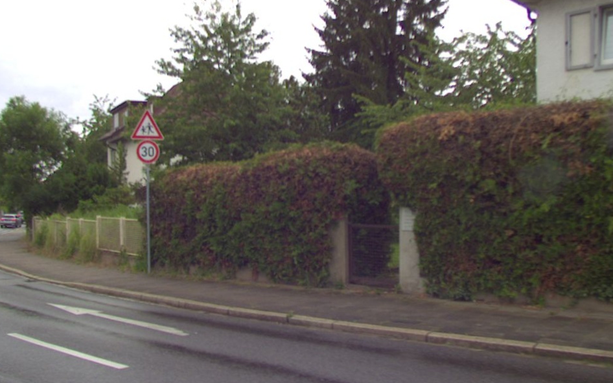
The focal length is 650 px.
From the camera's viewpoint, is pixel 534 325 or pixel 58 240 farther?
pixel 58 240

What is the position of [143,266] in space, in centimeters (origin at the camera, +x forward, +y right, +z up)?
(1655, -426, -191)

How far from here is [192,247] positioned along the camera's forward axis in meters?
15.3

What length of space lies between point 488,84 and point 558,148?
16.4m

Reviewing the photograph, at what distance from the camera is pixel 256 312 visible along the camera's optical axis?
10195 mm

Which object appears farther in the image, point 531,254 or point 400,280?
point 400,280

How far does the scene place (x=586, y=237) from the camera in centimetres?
899

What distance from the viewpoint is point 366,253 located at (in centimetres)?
1220

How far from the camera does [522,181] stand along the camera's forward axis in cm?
956

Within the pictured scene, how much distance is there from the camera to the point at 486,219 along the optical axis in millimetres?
9786

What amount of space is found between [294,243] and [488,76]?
1479 centimetres

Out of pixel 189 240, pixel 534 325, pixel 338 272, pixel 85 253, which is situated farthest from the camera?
pixel 85 253

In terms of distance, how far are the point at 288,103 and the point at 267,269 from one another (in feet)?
33.1

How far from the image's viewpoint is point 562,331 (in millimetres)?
8005

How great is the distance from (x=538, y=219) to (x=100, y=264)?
14.7 meters

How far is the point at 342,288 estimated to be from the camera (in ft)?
39.4

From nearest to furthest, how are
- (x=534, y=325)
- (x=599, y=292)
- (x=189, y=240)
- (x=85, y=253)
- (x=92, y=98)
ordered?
(x=534, y=325) → (x=599, y=292) → (x=189, y=240) → (x=85, y=253) → (x=92, y=98)

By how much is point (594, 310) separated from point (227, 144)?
13033 millimetres

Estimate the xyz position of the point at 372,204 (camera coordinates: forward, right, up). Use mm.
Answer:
(12105, 1214, -237)

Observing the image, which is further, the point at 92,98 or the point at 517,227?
the point at 92,98

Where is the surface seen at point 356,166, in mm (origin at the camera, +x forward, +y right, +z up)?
(11936, 886, 428)

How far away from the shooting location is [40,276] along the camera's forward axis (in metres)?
18.3

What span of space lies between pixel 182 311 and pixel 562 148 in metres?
6.62
